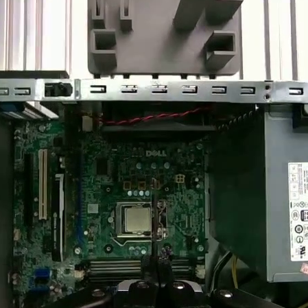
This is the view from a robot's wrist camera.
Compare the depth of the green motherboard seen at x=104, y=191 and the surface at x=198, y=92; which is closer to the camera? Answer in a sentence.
That's the surface at x=198, y=92.

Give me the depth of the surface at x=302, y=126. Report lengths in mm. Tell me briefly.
222 millimetres.

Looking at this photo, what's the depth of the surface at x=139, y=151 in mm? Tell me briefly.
Close to 351 millimetres.

